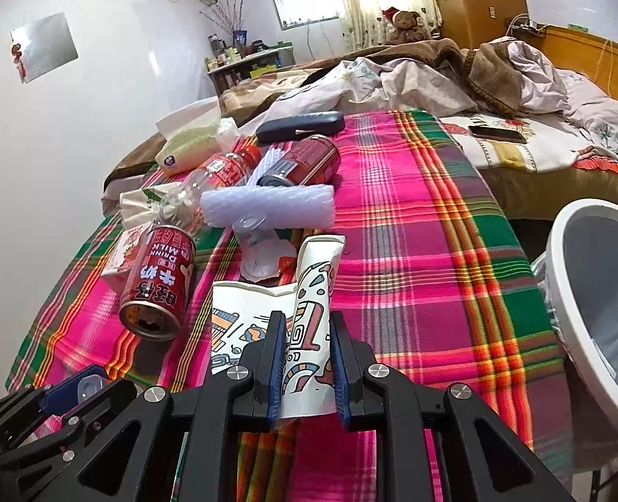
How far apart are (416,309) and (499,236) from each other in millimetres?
99

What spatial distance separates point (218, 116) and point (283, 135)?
119 mm

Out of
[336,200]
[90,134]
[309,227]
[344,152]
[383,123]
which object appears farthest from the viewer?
[90,134]

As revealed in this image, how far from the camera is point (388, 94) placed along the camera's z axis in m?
0.615

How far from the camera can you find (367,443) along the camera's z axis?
10.6cm

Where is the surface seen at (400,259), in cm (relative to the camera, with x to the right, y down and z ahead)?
(6.5, 0.6, 18.6)

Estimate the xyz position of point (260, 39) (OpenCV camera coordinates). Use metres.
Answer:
(-0.453, -2.049, 2.034)

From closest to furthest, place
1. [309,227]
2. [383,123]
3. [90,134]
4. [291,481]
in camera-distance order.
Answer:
1. [291,481]
2. [309,227]
3. [383,123]
4. [90,134]

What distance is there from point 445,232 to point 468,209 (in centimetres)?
4.1

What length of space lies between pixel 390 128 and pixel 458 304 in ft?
0.989

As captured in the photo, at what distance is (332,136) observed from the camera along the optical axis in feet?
1.237

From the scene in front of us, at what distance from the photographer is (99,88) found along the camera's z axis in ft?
3.278

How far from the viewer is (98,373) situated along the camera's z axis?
130mm

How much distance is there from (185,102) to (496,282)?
2266 mm

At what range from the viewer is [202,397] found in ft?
0.208

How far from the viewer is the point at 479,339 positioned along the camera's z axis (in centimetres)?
12.9

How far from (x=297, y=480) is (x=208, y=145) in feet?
1.435

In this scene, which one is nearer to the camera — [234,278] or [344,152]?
[234,278]

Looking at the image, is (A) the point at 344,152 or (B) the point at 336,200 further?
(A) the point at 344,152

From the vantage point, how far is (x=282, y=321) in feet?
0.358

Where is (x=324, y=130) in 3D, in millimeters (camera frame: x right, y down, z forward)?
(24, -178, 377)

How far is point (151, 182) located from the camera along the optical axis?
1.499 ft

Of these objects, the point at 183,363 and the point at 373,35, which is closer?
the point at 183,363
